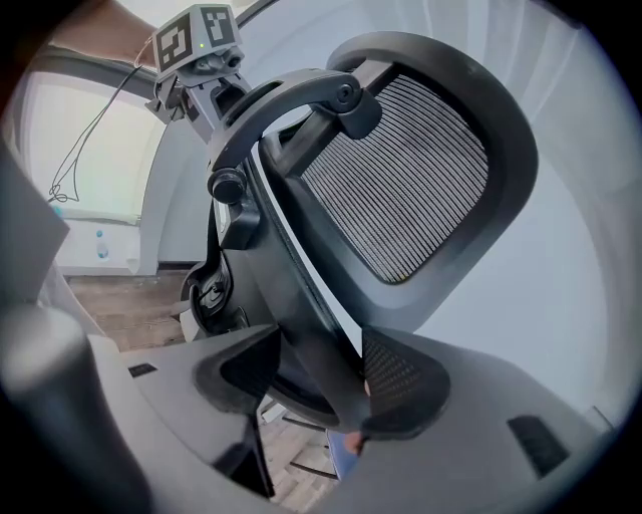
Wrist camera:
Which of these two is further from the camera: the spot at (373, 371), the spot at (233, 224)?
Answer: the spot at (233, 224)
Estimate the camera's range to the spot at (256, 231).
Answer: 0.103m
Estimate the distance from the camera to the spot at (333, 243).
Answer: 0.104m
Need depth of the spot at (331, 275) from the camera.
Answer: 0.103m
I'm wondering how far the spot at (333, 243) is from the spot at (360, 309).
Answer: 0.050m
Please tell me the depth of the spot at (246, 233) as seen from the camera.
Answer: 0.103m
